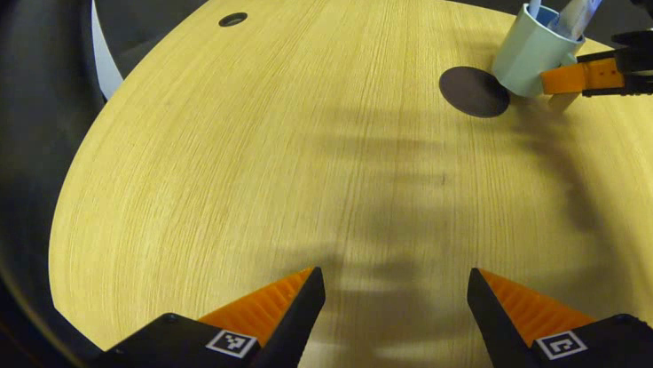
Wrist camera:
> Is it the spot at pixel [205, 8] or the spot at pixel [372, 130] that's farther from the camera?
The spot at pixel [205, 8] sits farther back.
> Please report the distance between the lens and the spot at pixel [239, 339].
About 0.082 m.
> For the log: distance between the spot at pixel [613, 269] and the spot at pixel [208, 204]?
Around 0.402 m, point to point.
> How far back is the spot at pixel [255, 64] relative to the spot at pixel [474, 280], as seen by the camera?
It's 0.185 m farther away.
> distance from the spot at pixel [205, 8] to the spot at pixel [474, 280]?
0.632 m
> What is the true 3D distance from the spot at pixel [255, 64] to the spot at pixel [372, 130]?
Best guess: 0.183 m.
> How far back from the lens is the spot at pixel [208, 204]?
It's roughly 0.238 m from the lens.
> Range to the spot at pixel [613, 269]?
That's 0.164 m.
